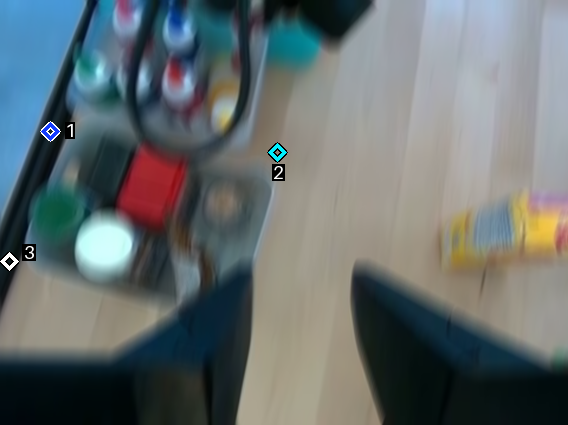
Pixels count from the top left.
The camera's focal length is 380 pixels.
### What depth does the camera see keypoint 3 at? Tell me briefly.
About 38 cm from the camera.

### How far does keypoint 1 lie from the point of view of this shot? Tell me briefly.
Depth: 40 cm.

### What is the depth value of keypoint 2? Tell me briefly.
43 cm, roughly.

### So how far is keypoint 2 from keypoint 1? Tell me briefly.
Looks like 25 cm.

